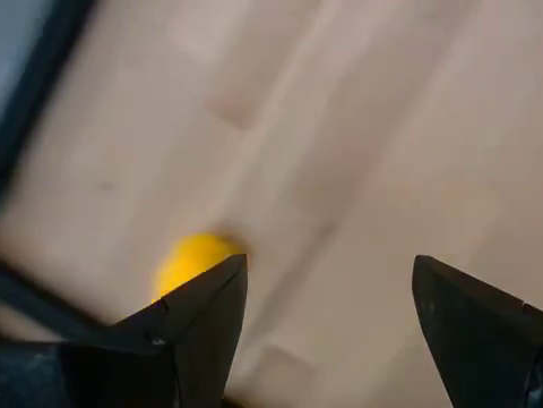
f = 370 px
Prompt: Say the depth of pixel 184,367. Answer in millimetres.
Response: 63 millimetres

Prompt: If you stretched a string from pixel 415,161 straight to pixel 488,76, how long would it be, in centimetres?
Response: 7.4 centimetres

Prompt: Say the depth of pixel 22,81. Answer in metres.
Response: 0.270 metres

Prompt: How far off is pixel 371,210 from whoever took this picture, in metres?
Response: 0.252 metres

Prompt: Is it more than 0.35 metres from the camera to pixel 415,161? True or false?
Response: false

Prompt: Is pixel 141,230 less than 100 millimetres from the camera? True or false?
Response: false

